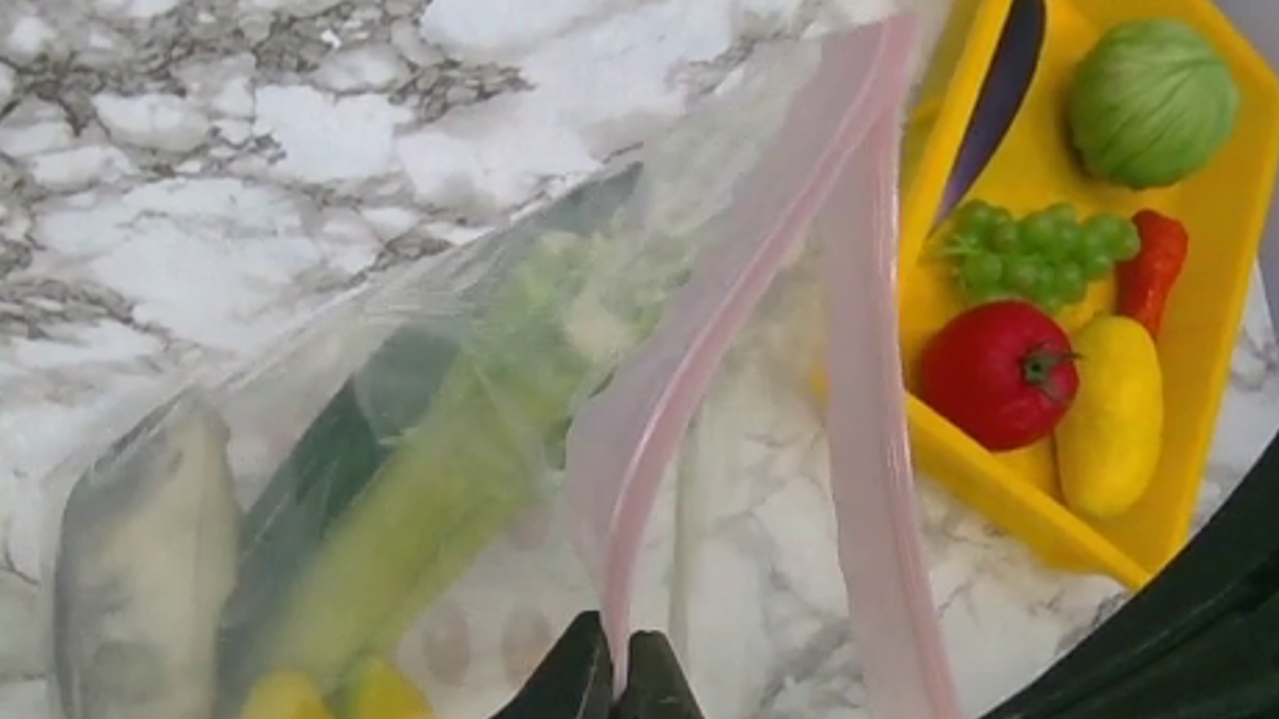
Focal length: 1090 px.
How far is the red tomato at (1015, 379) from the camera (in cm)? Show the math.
Real span ≈ 7.5 cm
Edges: (945, 328), (1063, 415)
Span in pixels = √((1063 − 945)² + (415 − 328)²) = 147 px
Depth = focal length × real span / span in pixels = 1090 × 7.5 / 147 = 55.6 cm
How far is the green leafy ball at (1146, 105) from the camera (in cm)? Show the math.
Real span ≈ 9.3 cm
Edges: (1092, 51), (1204, 163)
Span in pixels = √((1204 − 1092)² + (163 − 51)²) = 158 px
Depth = focal length × real span / span in pixels = 1090 × 9.3 / 158 = 64.2 cm
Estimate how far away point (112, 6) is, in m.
0.410
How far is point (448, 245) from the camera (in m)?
0.471
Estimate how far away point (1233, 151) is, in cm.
70.9
